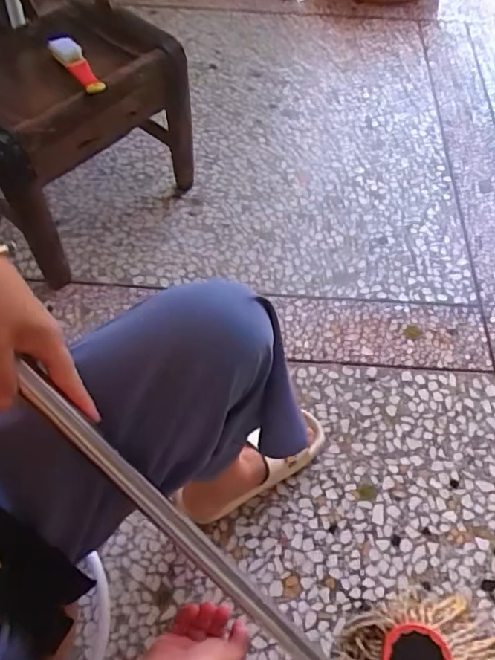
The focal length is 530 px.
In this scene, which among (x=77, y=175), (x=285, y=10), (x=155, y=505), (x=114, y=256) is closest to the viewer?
(x=155, y=505)

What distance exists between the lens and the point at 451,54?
1.453 meters

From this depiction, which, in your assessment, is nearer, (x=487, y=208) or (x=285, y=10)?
(x=487, y=208)

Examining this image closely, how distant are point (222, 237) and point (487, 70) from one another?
3.023 ft

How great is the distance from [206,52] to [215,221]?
0.710 meters

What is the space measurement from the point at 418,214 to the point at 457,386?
1.308 feet

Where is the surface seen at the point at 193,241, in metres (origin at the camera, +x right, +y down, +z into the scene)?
(-0.111, -0.181, 1.079)

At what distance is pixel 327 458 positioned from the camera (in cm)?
82.0

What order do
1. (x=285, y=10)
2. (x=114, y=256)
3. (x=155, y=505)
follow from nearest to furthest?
(x=155, y=505)
(x=114, y=256)
(x=285, y=10)

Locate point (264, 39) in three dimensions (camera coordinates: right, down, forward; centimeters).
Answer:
(5.4, -89.4, 161.5)

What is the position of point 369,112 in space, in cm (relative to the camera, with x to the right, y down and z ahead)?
(30.1, -53.9, 130.3)

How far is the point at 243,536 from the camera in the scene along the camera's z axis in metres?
0.763

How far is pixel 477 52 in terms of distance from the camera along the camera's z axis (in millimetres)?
1467

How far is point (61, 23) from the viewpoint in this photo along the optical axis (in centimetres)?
102.4

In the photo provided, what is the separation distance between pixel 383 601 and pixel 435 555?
0.102m

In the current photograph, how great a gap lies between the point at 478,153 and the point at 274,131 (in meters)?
0.480

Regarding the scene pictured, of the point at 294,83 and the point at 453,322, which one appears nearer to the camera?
the point at 453,322

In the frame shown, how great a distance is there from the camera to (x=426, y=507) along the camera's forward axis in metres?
0.784

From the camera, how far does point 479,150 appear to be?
1.235 metres

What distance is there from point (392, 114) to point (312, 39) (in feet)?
1.476

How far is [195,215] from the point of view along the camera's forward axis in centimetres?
111.9

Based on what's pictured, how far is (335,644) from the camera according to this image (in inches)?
27.02

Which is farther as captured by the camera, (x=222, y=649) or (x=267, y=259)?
(x=267, y=259)
